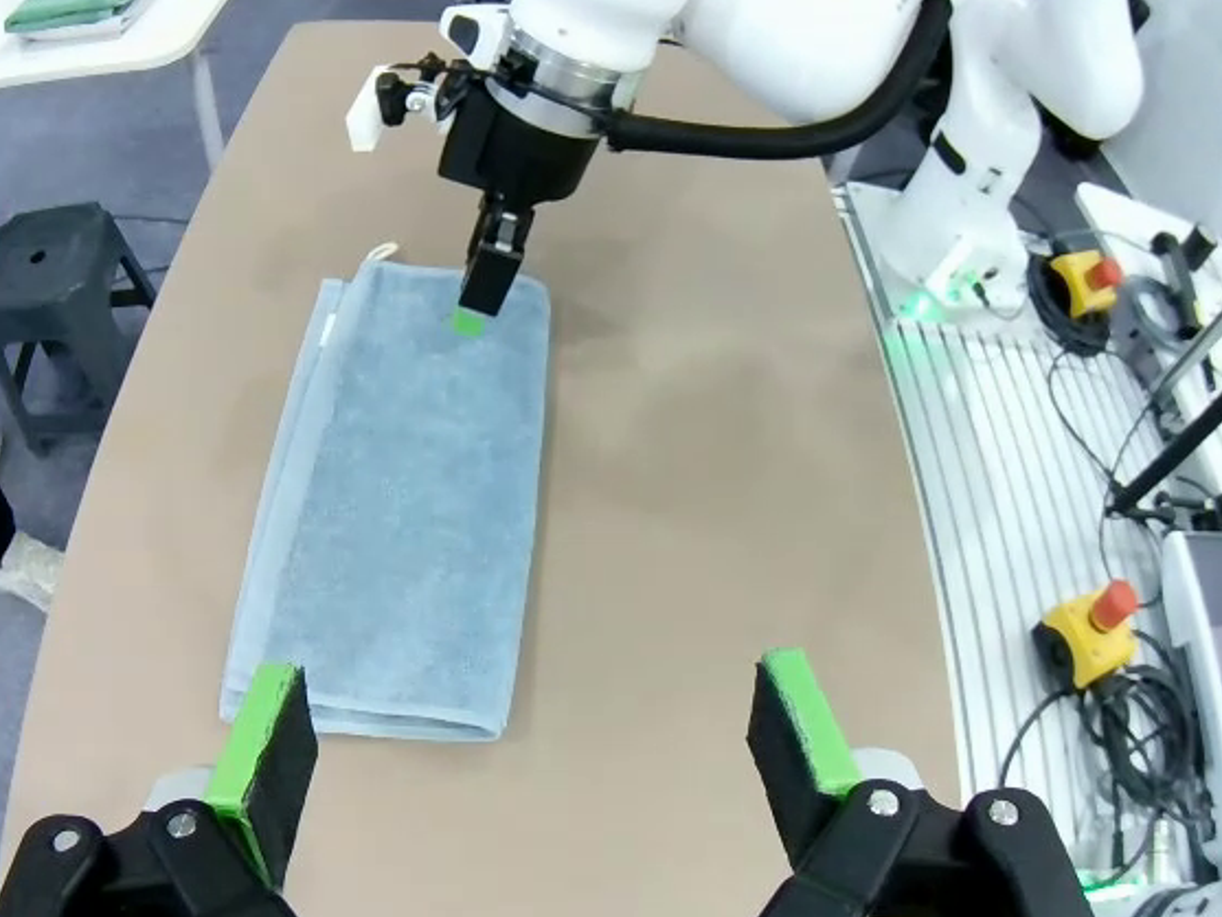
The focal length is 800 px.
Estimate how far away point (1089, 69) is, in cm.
51.1
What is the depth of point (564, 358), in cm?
58.7
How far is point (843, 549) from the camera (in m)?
0.523
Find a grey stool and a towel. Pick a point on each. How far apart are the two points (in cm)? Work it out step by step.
Grey stool: pixel (42, 292), depth ≈ 118.7 cm
Towel: pixel (389, 564), depth ≈ 48.7 cm
Offset across the image ≈ 84.1 cm
Depth offset = 118.7 - 48.7 = 70.0 cm
Total distance = √(offset across the image² + depth offset²) = √(84.1² + 70.0²) = 109.4 cm
